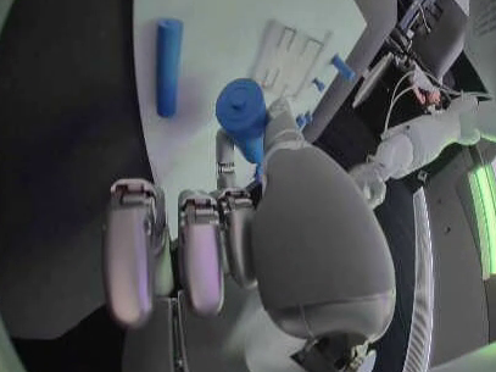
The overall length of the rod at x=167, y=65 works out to 5 cm.
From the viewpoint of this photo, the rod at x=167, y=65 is 7 cm away.
